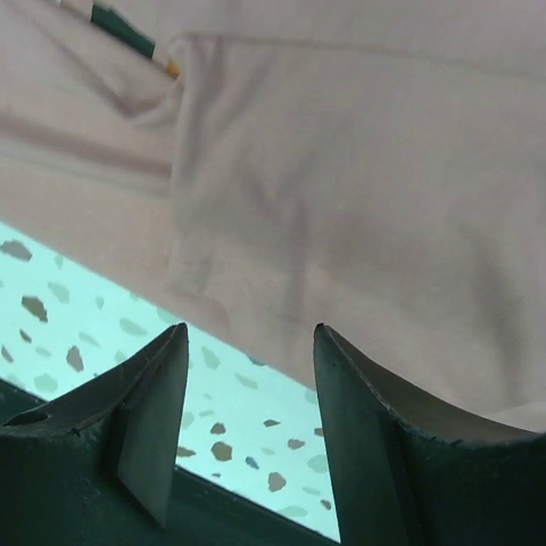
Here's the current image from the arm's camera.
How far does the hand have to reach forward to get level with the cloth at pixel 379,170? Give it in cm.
6.6
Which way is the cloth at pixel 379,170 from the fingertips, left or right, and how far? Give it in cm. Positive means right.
+5.1
